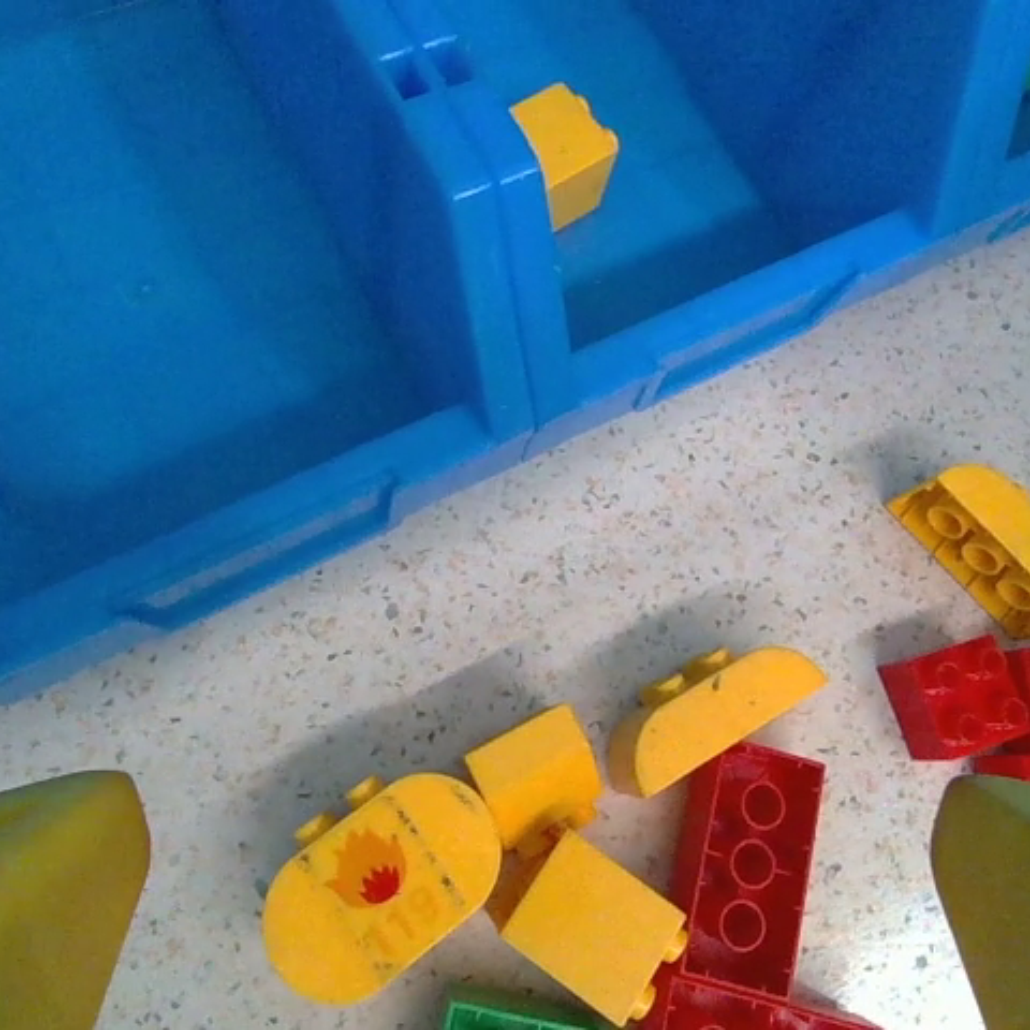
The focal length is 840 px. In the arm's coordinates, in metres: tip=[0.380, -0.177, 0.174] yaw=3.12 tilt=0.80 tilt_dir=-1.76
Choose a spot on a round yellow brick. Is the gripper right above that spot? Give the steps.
Round yellow brick: pixel (380, 885)
Going straight down, the gripper lands at: (455, 799)
Error right in the picture ≈ -0.018 m
Error up in the picture ≈ -0.020 m
Picture right, in the arm's axes = (cos(yaw), sin(yaw)) = (cos(3.12), sin(3.12)) = (-1.000, 0.022)
Picture up, in the arm's axes = (-sin(yaw), cos(yaw)) = (-0.022, -1.000)
Move = error right * picture right + error up * picture up = -0.018 * (-1.000, 0.022) + (-0.020) * (-0.022, -1.000) = (0.018, 0.020) m
Target = tip + move = (0.380, -0.177) + (0.018, 0.020) = (0.398, -0.157) m
Length of the move = sqrt(0.018^2 + 0.020^2) = 0.027 m
Lined up (within 0.02 m)? 0.027 >= 0.02, so no
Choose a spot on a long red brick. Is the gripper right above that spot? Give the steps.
Long red brick: pixel (749, 840)
Going straight down, the gripper lands at: (455, 799)
Error right in the picture ≈ 0.083 m
Error up in the picture ≈ -0.011 m
Picture right, in the arm's axes = (cos(yaw), sin(yaw)) = (cos(3.12), sin(3.12)) = (-1.000, 0.022)
Picture up, in the arm's axes = (-sin(yaw), cos(yaw)) = (-0.022, -1.000)
Move = error right * picture right + error up * picture up = 0.083 * (-1.000, 0.022) + (-0.011) * (-0.022, -1.000) = (-0.083, 0.013) m
Target = tip + move = (0.380, -0.177) + (-0.083, 0.013) = (0.297, -0.164) m
Length of the move = sqrt((-0.083)^2 + 0.013^2) = 0.084 m
Lined up (within 0.02 m)? 0.084 >= 0.02, so no
